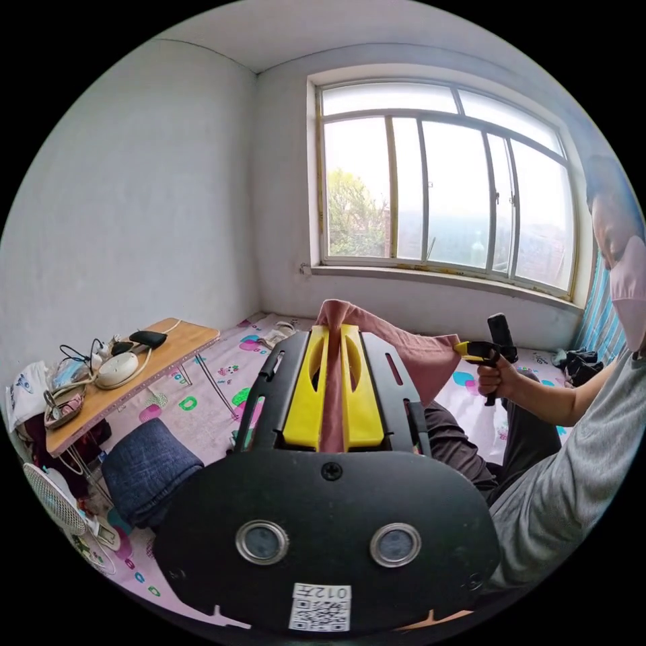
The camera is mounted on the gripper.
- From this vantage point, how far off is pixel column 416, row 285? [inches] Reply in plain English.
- From where the picture was taken, pixel column 416, row 285 is about 55.1 in away.
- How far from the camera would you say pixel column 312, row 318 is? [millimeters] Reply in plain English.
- In this image, the depth of pixel column 312, row 318 is roughly 1885 mm.
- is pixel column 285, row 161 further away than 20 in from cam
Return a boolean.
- true
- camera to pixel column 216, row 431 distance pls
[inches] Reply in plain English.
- From where the picture was taken, pixel column 216, row 431 is about 29.1 in away.
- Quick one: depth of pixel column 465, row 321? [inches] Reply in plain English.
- Looking through the camera, pixel column 465, row 321 is about 53.0 in away.
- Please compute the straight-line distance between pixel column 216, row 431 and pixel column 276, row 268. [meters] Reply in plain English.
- Measured point to point, pixel column 216, row 431 and pixel column 276, row 268 are 1.569 m apart.
